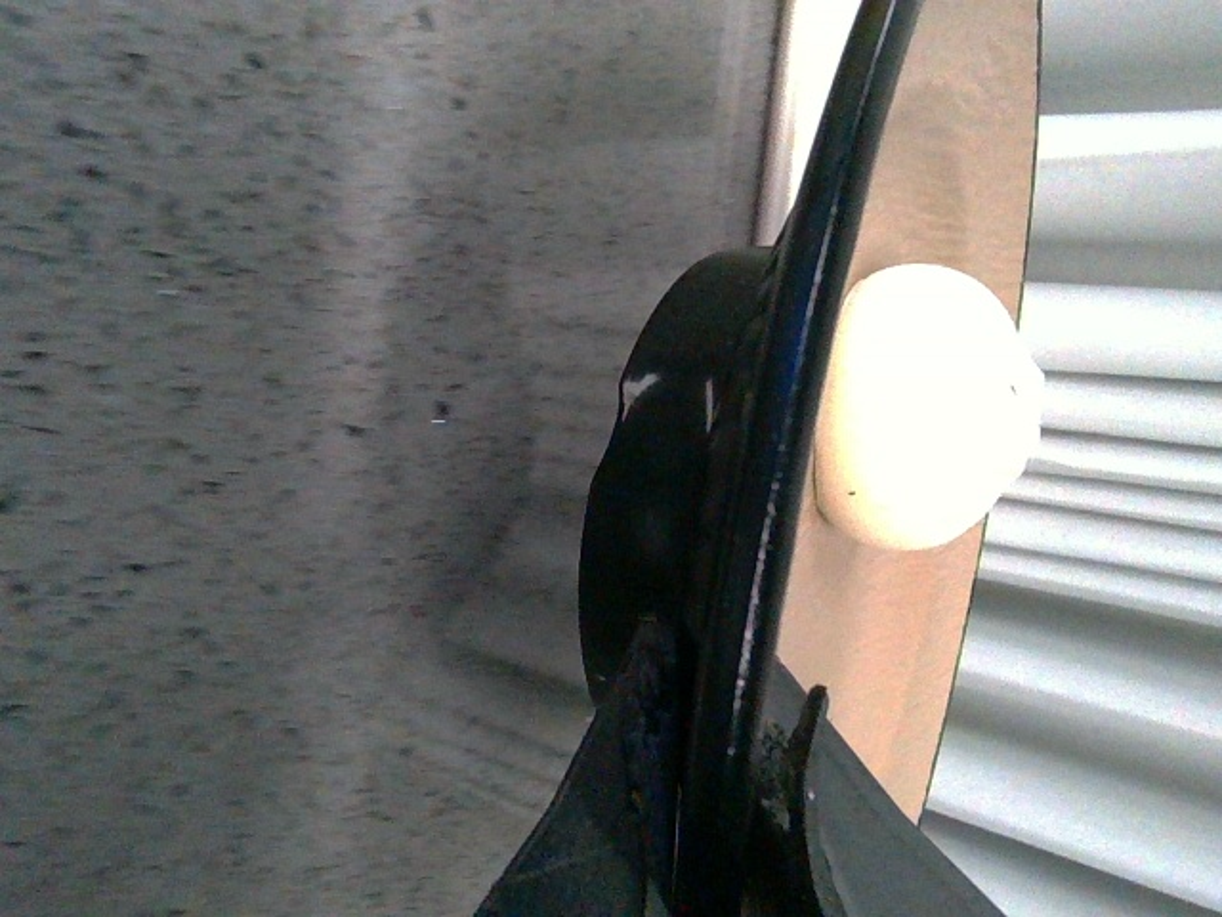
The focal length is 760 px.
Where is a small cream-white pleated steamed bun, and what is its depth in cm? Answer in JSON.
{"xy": [927, 428], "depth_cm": 14.3}
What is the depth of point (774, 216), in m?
0.288
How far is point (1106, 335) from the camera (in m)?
0.467
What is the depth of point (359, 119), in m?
0.126
